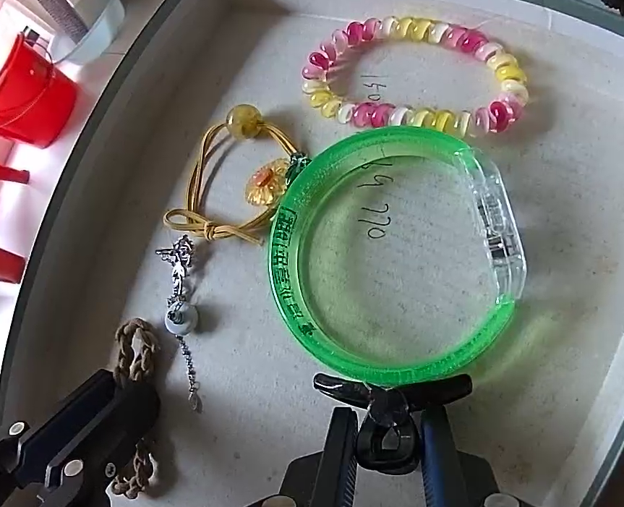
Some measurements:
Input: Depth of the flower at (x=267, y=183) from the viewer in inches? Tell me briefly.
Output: Its depth is about 5.9 inches.
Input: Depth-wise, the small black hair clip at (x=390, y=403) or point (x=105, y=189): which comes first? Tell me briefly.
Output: I'd say the small black hair clip at (x=390, y=403).
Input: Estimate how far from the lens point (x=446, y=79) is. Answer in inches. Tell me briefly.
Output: Looks like 5.6 inches.
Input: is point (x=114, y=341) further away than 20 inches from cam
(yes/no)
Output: No.
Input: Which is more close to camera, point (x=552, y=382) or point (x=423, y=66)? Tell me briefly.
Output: Point (x=552, y=382) is closest.
